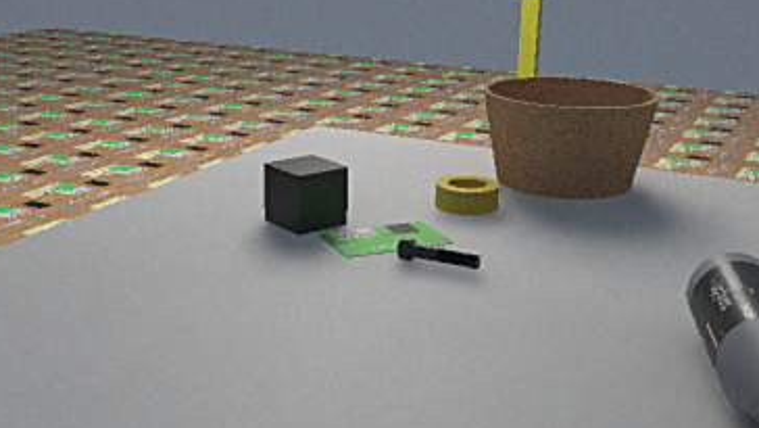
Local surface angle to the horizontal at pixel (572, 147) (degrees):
79 deg
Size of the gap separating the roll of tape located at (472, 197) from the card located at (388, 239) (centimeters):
4 centimeters
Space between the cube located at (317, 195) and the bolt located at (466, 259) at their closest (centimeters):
8 centimeters
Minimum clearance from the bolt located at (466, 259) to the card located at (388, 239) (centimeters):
1 centimeter
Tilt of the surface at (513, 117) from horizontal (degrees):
79 deg
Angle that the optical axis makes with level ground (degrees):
17 deg
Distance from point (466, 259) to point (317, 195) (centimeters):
13 centimeters
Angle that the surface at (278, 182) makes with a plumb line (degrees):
1 deg
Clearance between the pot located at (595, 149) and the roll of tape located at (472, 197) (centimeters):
4 centimeters
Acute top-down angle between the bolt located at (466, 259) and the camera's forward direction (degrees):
64 deg
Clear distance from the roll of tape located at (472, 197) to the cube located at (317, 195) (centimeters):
9 centimeters
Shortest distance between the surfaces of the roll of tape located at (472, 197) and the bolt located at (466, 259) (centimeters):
11 centimeters
